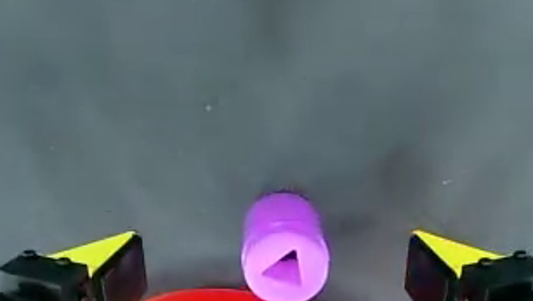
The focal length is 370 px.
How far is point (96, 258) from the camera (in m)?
0.09
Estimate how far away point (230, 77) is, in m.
0.17
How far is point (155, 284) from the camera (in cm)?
16.4
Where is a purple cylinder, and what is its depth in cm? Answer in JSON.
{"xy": [283, 256], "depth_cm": 12.2}
